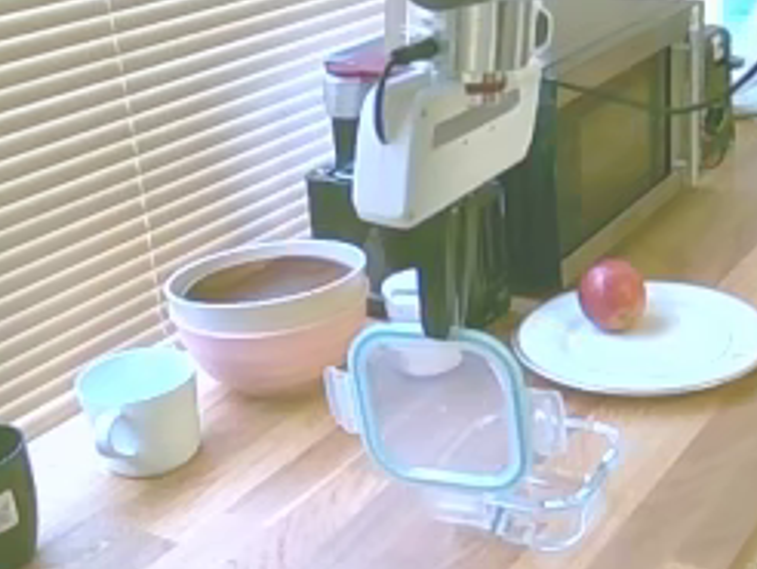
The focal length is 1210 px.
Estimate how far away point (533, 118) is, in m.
0.819
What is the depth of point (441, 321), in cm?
79.3
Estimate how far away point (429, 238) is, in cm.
76.1
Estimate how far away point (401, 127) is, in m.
0.654
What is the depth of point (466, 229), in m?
0.772
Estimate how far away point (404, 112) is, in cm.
65.3
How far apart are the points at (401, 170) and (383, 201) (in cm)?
2.1
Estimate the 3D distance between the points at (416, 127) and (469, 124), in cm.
7.9
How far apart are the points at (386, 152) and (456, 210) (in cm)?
10.1
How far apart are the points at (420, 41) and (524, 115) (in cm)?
13.6
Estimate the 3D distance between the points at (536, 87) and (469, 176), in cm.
10.5
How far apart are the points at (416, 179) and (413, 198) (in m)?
0.010
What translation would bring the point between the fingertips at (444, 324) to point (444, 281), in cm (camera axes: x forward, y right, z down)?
-2.8, 0.1, -2.7
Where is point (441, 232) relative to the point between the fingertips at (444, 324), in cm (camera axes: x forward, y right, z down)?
-4.8, 0.0, -5.6
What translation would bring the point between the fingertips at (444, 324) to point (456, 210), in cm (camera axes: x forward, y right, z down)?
-5.1, 0.9, -6.9
